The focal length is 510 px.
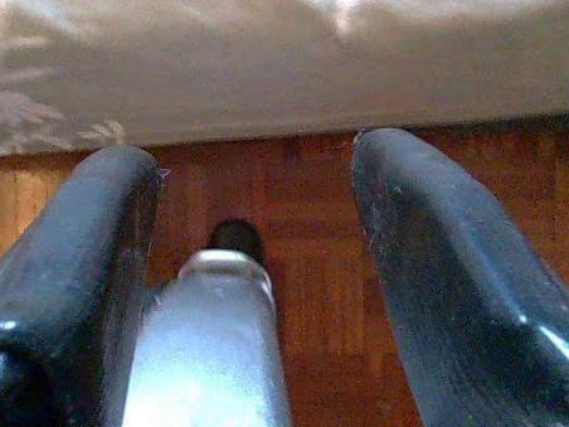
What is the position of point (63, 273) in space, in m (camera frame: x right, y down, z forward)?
(-0.025, 0.007, 0.056)

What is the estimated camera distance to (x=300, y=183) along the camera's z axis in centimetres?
67.4

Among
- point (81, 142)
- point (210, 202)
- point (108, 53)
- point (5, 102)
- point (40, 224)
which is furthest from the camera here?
point (210, 202)

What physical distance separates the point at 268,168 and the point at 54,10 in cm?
43.5

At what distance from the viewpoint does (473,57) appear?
0.997 feet

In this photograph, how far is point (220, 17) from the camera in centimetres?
26.2

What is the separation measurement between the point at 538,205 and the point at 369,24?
518mm

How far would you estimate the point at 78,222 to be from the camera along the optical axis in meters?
0.063

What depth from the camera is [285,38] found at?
0.902 ft

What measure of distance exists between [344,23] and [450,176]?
0.713 ft

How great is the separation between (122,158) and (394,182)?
0.145 ft

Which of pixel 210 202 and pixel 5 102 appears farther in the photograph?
pixel 210 202

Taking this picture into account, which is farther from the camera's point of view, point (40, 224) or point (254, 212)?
point (254, 212)

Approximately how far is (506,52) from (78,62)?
0.817ft

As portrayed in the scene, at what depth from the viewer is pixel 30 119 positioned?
1.212 feet

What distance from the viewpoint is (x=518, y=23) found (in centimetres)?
27.5

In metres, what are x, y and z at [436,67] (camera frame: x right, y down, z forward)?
(0.092, -0.090, 0.313)

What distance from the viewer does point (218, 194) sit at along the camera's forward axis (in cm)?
67.6

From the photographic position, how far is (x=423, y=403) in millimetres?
76

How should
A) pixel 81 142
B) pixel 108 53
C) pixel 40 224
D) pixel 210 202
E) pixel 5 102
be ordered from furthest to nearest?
1. pixel 210 202
2. pixel 81 142
3. pixel 5 102
4. pixel 108 53
5. pixel 40 224

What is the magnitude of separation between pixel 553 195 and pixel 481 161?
0.106m

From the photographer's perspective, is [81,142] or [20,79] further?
[81,142]

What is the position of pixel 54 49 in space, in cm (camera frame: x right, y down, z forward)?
(-12.9, -9.1, 26.9)
